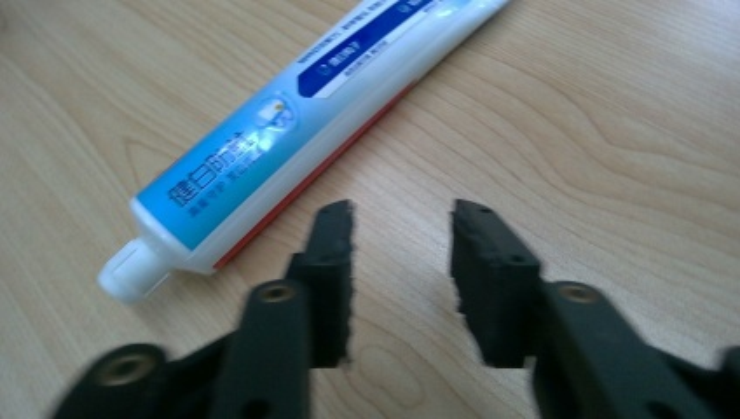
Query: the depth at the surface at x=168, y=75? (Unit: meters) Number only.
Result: 0.197
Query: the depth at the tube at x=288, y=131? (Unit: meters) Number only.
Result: 0.134
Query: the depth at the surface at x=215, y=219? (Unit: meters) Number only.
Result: 0.125
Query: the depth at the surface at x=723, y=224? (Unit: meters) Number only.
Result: 0.132
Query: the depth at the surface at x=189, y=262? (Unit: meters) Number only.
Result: 0.124
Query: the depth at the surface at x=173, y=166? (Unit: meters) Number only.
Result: 0.128
